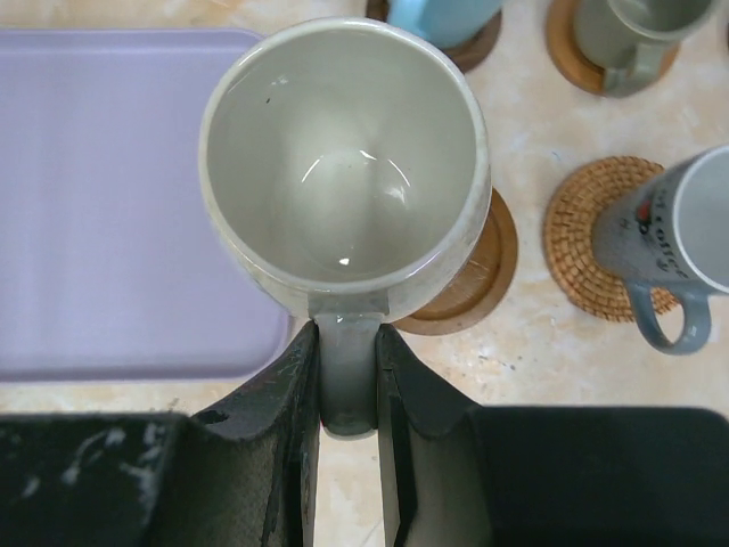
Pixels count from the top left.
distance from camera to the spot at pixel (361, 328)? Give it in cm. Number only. 12.8
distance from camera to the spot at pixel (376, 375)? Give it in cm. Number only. 12.5
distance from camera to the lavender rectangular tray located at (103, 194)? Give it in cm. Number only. 28.3
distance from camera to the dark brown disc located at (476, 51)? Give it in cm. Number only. 29.0
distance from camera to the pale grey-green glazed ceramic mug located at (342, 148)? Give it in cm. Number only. 16.0
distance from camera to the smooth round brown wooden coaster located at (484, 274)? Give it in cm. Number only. 27.7
